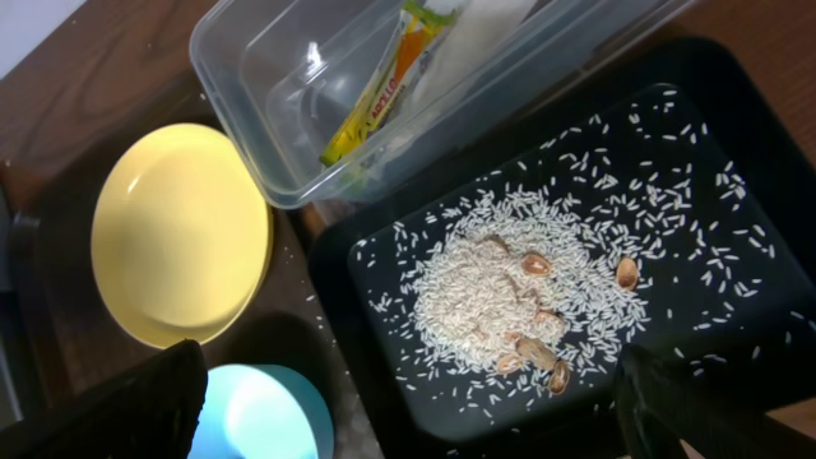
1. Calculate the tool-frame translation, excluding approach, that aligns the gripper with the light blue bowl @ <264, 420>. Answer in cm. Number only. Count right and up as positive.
[-10.9, -19.5]
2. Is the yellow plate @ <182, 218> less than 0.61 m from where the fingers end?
yes
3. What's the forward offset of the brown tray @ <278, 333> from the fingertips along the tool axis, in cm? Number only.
18.6
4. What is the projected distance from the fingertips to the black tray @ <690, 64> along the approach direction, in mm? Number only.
188
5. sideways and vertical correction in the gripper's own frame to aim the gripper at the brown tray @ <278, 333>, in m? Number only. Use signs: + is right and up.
[-0.099, -0.137]
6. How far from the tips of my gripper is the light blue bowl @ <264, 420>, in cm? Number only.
27.2
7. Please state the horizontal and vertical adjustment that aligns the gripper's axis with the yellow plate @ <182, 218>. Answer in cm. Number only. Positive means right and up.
[-19.3, -7.0]
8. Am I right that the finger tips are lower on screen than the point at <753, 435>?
no
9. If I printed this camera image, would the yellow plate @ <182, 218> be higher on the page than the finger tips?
yes
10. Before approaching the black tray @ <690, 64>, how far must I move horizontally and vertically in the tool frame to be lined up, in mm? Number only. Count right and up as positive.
[167, 59]
